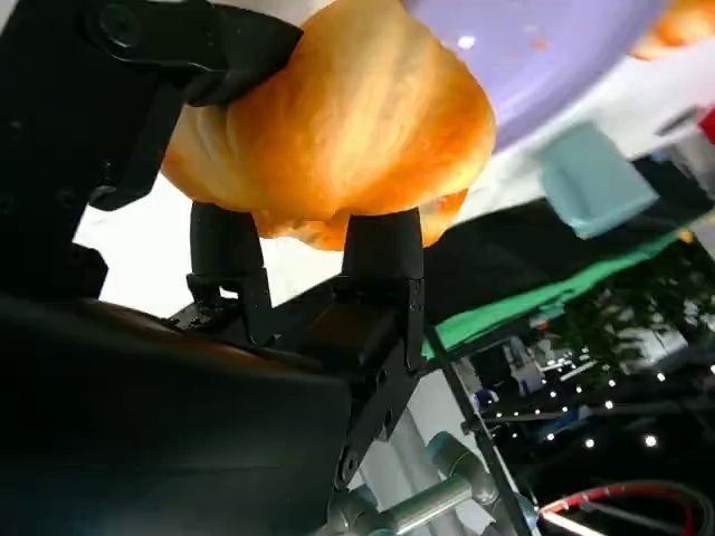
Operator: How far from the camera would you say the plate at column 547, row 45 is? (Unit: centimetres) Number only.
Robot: 26.9
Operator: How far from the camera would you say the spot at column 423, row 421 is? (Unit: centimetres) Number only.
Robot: 181.6
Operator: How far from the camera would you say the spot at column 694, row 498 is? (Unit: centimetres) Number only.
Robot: 384.8
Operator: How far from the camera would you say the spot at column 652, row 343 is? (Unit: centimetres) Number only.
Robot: 406.4
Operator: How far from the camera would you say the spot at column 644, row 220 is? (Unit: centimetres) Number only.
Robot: 92.6
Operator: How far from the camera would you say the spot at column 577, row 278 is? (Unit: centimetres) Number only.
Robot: 95.0
